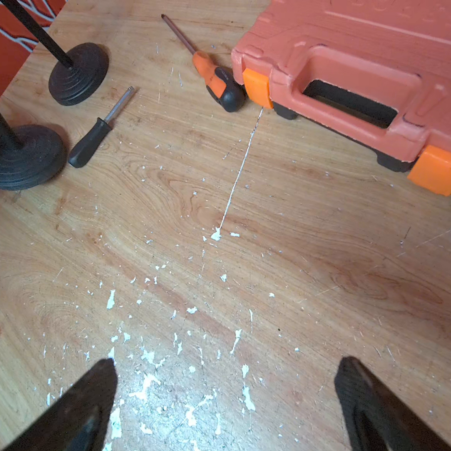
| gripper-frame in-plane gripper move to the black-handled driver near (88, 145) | 21 centimetres to the left; 2 centimetres up |
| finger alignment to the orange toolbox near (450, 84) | 17 centimetres to the right; 9 centimetres up |
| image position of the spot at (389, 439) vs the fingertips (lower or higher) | lower |
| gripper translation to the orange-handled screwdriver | 0 centimetres to the left; 8 centimetres up; 27 centimetres forward |
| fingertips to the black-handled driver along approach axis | 32 centimetres |
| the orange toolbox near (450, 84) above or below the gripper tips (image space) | above |
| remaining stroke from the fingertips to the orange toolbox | 16 centimetres |
